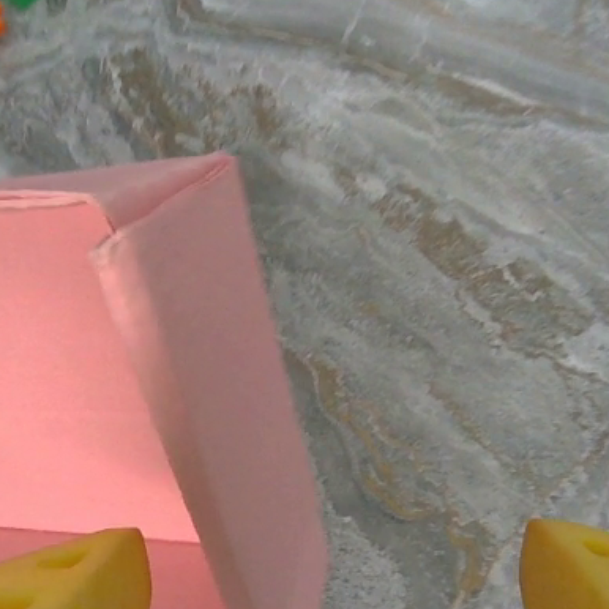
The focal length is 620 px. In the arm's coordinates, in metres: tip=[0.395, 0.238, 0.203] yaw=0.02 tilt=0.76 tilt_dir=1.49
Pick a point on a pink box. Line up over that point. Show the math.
Pink box: pixel (51, 355)
Going straight down, the gripper lands at: (318, 546)
Error right in the picture ≈ -0.063 m
Error up in the picture ≈ 0.043 m
Picture right, in the arm's axes = (cos(yaw), sin(yaw)) = (cos(0.02), sin(0.02)) = (1.000, 0.020)
Picture up, in the arm's axes = (-sin(yaw), cos(yaw)) = (-0.020, 1.000)
Move = error right * picture right + error up * picture up = -0.063 * (1.000, 0.020) + 0.043 * (-0.020, 1.000) = (-0.064, 0.042) m
New position = tip + move = (0.395, 0.238) + (-0.064, 0.042) = (0.331, 0.280) m
Distance to move = sqrt((-0.064)^2 + 0.042^2) = 0.077 m
Already lined up (within 0.02 m)? 0.077 >= 0.02, so no
